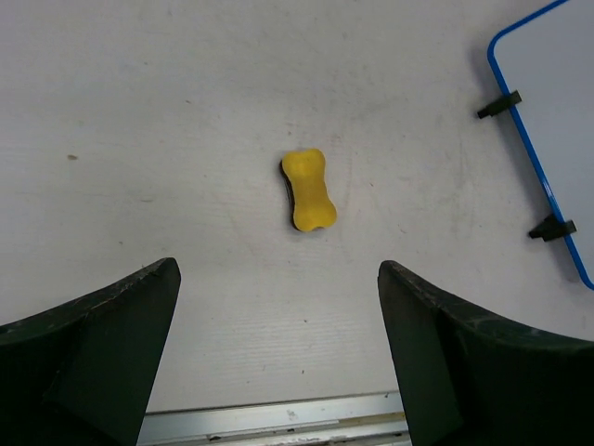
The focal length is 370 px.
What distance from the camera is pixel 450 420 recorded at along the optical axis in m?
0.08

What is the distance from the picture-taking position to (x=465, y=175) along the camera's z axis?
38.6 cm

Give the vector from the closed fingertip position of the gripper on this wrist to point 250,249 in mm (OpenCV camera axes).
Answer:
(-30, 4, 177)

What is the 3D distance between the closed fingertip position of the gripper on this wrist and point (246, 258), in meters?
0.18

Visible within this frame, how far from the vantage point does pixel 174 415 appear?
30.3cm

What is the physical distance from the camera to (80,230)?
29.4 centimetres

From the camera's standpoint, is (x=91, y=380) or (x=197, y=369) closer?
(x=91, y=380)

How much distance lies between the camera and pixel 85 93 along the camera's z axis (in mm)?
301

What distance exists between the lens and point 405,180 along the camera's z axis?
36.9 cm

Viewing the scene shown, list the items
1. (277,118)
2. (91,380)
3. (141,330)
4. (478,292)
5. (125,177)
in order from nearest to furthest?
1. (91,380)
2. (141,330)
3. (125,177)
4. (277,118)
5. (478,292)

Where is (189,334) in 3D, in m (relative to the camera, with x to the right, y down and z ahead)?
(-0.085, 0.092, 0.310)

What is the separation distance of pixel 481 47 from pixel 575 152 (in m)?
0.15

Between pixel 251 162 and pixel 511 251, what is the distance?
29.8 cm

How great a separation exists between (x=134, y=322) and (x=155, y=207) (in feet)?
0.70

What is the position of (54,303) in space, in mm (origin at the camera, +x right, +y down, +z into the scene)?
(-187, 61, 286)

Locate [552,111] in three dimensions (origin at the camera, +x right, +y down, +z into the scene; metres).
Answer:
(0.268, -0.117, 0.367)

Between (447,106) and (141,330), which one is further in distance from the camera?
(447,106)

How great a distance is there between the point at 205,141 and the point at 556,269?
406 millimetres

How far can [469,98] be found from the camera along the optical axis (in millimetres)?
394

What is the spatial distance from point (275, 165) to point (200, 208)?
0.258 ft

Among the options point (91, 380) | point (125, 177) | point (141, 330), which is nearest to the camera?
point (91, 380)

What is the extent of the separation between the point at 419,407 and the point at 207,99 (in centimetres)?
29.8

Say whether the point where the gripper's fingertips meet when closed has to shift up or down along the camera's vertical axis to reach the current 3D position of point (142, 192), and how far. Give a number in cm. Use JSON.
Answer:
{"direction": "up", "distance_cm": 4.5}

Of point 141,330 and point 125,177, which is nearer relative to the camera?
point 141,330

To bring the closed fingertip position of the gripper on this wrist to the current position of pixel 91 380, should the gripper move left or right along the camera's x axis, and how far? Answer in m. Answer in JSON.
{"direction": "left", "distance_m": 0.043}

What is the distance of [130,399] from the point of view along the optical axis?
0.11m

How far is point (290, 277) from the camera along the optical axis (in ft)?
1.09
